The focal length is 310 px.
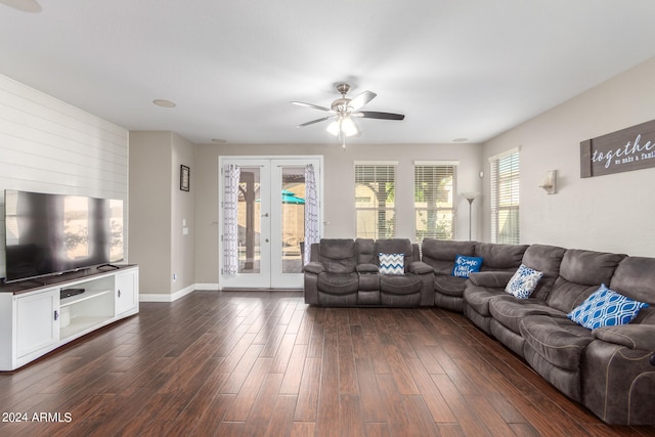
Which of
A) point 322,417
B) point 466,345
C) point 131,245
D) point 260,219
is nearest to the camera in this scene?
point 322,417

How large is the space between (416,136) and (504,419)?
433 cm

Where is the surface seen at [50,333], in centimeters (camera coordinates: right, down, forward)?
(-270, 112, 306)

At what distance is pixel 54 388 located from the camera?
2453 mm

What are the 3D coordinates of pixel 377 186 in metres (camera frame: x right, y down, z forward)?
(0.94, -0.60, 5.94)

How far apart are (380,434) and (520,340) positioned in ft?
5.66

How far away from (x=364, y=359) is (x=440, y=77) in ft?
9.31

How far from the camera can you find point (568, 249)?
3.65m

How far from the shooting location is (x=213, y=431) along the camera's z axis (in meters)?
1.94

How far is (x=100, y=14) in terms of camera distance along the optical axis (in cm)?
218

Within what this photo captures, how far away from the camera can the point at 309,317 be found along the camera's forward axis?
13.8 feet

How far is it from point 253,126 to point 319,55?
234 centimetres

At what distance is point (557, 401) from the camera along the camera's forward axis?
88.9 inches

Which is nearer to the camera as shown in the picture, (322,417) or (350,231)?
(322,417)

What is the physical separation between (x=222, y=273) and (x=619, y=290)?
5518 millimetres

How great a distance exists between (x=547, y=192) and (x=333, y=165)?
3.37 metres

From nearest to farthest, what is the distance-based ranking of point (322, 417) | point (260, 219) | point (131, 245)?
point (322, 417), point (131, 245), point (260, 219)

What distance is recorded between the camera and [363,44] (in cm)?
252

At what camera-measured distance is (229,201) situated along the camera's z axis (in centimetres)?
588

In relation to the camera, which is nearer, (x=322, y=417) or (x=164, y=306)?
(x=322, y=417)

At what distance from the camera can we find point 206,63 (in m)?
2.85

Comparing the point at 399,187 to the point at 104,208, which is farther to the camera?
the point at 399,187

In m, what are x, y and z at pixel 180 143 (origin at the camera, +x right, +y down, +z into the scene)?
(-2.50, -1.27, 5.33)
